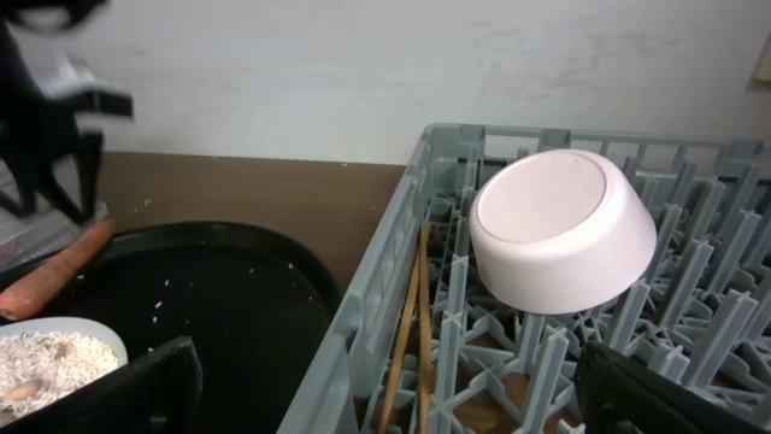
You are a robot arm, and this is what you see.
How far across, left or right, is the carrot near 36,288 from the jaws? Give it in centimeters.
30.5 centimetres left.
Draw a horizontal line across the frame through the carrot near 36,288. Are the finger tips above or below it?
Below.
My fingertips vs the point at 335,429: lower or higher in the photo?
Higher.
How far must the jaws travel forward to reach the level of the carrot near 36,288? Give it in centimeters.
About 20.9 centimetres.
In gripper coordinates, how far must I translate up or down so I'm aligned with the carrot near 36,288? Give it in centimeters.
12.9 centimetres down.
